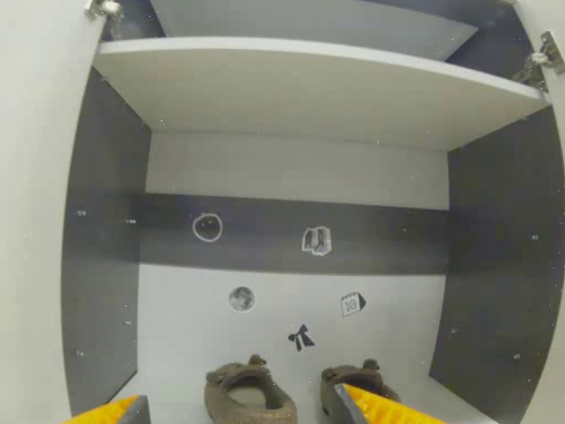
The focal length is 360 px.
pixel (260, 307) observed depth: 19.1 in.
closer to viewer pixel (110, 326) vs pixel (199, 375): Pixel (110, 326).
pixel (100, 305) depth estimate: 13.3 in.
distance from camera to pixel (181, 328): 18.5 in.
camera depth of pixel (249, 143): 19.8 in.
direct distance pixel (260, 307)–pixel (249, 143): 10.5 in.
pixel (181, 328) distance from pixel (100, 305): 6.4 in.
